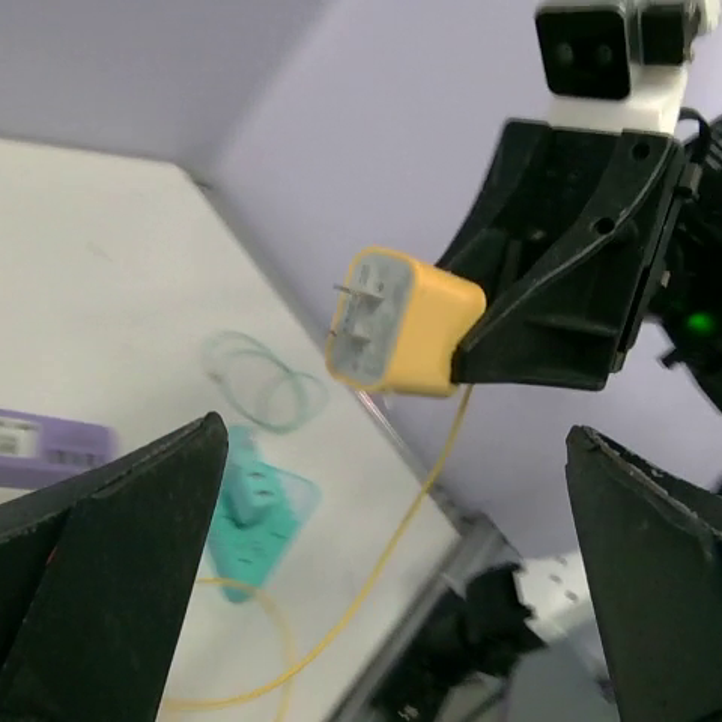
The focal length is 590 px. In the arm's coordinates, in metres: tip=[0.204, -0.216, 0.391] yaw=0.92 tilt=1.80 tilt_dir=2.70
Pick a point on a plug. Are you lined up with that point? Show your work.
Plug: at (396, 324)
Spot straight below the gripper: left of the image
Offset right in the image ≈ -0.008 m, ignoring height (the point only appears right of the landing spot because of the viewpoint)
Offset up in the image ≈ 0.039 m
Image right, in the arm's axes = (cos(yaw), sin(yaw)) = (cos(0.92), sin(0.92)) = (0.606, 0.796)
Image up, in the arm's axes = (-sin(yaw), cos(yaw)) = (-0.796, 0.606)
Move = offset right × image right + offset up × image up = -0.008 × (0.606, 0.796) + 0.039 × (-0.796, 0.606) = (-0.036, 0.017) m
Target = tip + move = (0.204, -0.216) + (-0.036, 0.017) = (0.168, -0.199) m
Distance to move = √((-0.036)² + 0.017²) = 0.040 m
Lined up (within 0.02 m)? 0.040 ≥ 0.02, so no
